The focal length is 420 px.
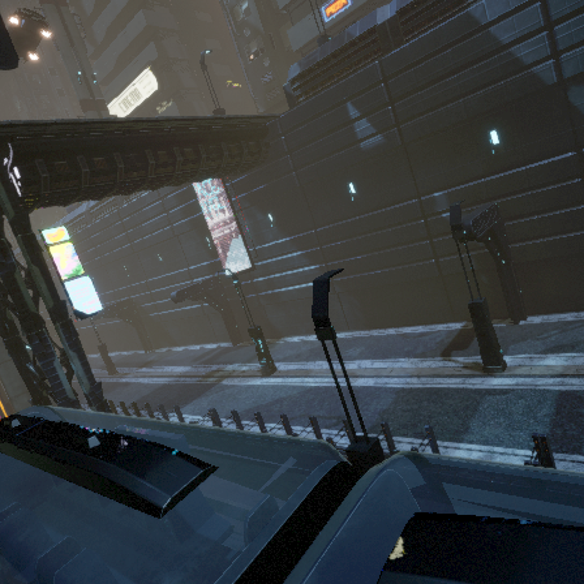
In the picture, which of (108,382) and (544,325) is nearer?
(544,325)

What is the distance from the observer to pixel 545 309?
1642 cm

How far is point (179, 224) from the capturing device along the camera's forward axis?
29.0 m

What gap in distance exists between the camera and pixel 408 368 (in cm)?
1602

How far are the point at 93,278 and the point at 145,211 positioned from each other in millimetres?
13080

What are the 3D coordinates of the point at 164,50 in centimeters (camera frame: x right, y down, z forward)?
(-1269, -2438, 4174)

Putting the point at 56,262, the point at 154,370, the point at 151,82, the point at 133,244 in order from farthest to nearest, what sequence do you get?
1. the point at 151,82
2. the point at 133,244
3. the point at 154,370
4. the point at 56,262

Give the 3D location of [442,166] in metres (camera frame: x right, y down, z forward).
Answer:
(6.31, -5.27, 16.99)

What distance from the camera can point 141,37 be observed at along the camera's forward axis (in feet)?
139

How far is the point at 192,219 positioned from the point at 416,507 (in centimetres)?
2650

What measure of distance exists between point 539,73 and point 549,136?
7.06 feet

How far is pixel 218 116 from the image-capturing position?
59.6 ft

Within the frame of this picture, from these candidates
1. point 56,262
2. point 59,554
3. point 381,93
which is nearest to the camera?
point 59,554

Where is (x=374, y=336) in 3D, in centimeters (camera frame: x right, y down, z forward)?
(419, 222, 2081)

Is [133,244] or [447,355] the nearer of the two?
[447,355]

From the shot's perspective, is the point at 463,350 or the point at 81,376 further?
the point at 463,350

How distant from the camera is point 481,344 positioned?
13.4 meters

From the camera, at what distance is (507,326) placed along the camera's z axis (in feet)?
54.4

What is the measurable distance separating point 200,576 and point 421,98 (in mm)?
17123

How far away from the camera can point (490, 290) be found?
17.5m

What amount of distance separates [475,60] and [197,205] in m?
18.0

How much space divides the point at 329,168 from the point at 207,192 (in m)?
9.48

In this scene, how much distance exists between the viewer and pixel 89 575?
4403mm
